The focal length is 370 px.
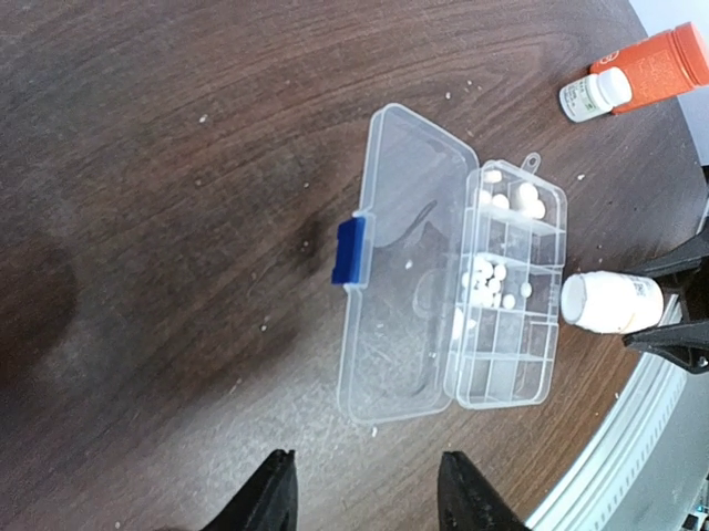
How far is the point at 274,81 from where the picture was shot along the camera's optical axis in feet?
0.497

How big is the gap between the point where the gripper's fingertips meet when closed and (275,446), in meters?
0.073

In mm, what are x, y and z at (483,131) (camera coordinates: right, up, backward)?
(69, 84, -198)

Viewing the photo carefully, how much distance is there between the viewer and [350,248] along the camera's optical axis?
137 millimetres

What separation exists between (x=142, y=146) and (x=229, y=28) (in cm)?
7.1

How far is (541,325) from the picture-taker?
0.199 metres

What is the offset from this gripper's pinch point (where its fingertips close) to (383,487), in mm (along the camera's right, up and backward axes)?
(9, -55, -77)

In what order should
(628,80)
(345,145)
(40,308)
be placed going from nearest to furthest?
(40,308) < (345,145) < (628,80)

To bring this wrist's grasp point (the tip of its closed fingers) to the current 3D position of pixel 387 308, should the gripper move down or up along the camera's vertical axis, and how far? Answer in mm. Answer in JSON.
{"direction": "up", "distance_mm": 38}

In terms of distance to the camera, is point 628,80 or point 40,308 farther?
point 628,80

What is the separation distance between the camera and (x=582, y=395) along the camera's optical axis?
0.770 ft

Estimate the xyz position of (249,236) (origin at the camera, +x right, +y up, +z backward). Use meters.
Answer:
(-0.047, 0.017, -0.148)

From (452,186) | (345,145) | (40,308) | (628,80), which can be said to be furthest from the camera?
(628,80)

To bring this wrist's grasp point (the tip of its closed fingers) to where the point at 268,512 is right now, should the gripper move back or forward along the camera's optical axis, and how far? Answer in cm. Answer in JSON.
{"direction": "back", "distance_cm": 2.5}

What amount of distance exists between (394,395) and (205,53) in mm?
184

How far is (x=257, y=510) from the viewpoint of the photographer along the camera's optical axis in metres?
0.063

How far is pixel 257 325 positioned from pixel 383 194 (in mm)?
82

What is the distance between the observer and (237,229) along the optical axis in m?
0.146

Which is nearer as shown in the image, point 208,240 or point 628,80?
point 208,240

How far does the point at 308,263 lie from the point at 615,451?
316 millimetres

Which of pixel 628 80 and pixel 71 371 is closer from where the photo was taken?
pixel 71 371

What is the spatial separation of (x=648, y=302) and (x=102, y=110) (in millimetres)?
279

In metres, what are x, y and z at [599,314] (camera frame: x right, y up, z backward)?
(0.117, -0.019, -0.161)

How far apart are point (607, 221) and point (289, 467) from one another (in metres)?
0.282

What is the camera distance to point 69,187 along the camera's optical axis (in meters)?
0.117

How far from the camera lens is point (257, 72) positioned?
148 millimetres

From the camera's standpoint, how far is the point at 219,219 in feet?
0.469
